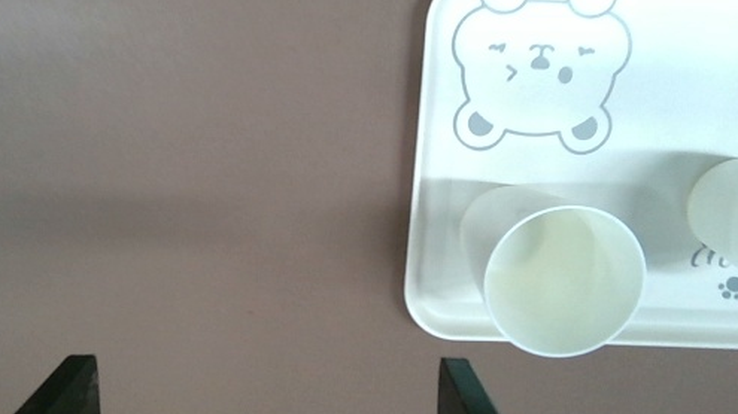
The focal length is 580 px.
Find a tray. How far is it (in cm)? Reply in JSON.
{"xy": [589, 85], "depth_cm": 33.3}
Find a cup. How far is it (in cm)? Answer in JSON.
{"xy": [732, 201], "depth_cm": 30.5}
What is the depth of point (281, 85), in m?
0.335
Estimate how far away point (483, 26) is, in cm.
32.5
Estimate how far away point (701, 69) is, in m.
0.331
